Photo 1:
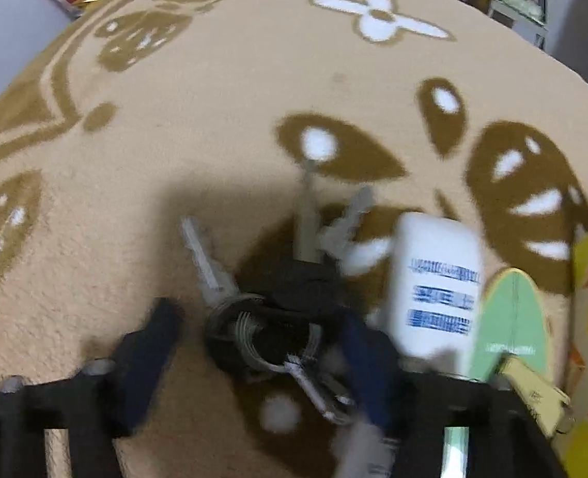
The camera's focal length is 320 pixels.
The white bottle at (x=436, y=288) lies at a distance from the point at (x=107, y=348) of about 13.2 cm.
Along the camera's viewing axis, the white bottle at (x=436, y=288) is 11.3 cm out.
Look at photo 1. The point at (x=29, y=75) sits 19.3 cm from the camera.
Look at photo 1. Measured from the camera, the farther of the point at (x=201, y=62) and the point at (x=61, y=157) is the point at (x=201, y=62).
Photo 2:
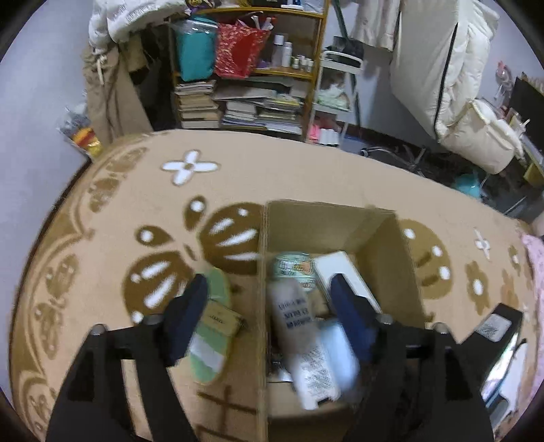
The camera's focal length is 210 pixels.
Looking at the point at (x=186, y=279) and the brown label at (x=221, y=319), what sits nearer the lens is the brown label at (x=221, y=319).
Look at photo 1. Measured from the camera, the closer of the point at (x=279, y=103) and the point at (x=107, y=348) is the point at (x=107, y=348).
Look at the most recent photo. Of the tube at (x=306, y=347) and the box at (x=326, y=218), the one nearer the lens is the tube.
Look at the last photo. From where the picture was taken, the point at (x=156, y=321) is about 6.8 cm away.
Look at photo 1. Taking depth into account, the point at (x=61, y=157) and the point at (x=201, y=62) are 10.3 cm apart.
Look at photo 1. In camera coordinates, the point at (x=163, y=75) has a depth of 16.6 cm.
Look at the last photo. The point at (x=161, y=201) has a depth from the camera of 31.4 cm.
